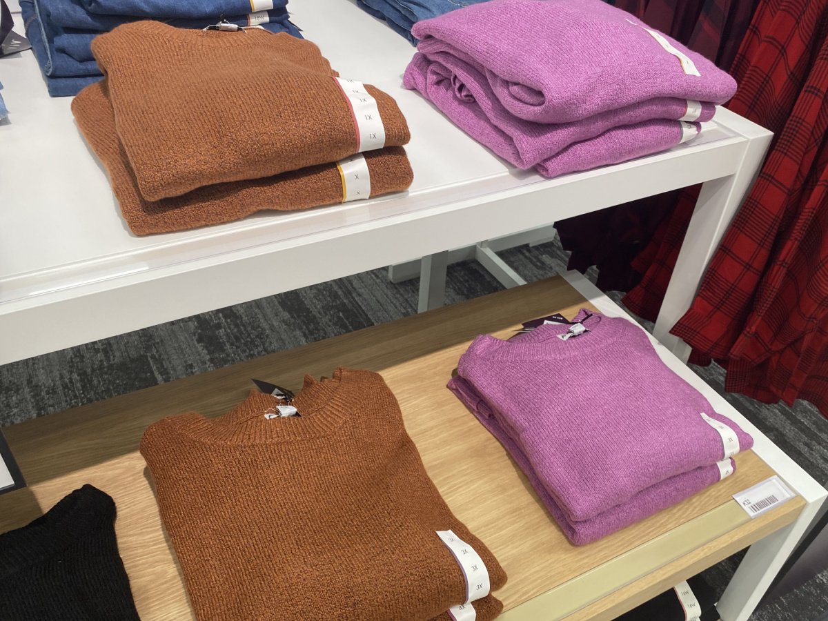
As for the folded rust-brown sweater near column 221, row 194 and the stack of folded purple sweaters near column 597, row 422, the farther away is the stack of folded purple sweaters.
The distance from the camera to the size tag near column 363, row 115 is 101.0 centimetres.
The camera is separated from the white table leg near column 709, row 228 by 139.3 centimetres.
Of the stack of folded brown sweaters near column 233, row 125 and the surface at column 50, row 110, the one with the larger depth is the surface at column 50, row 110.
